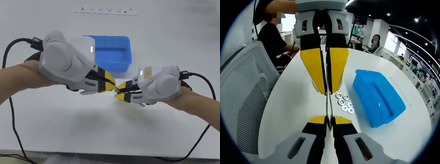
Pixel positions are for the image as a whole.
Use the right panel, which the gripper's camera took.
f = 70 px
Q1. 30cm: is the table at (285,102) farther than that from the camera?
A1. No.

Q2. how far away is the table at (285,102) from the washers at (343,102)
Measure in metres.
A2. 0.142m.

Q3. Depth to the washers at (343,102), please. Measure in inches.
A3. 6.8in.

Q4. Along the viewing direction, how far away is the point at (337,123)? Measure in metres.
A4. 0.080m.

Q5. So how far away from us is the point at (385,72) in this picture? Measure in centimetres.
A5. 38.6cm.

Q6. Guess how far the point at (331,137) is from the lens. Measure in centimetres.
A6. 10.8cm.

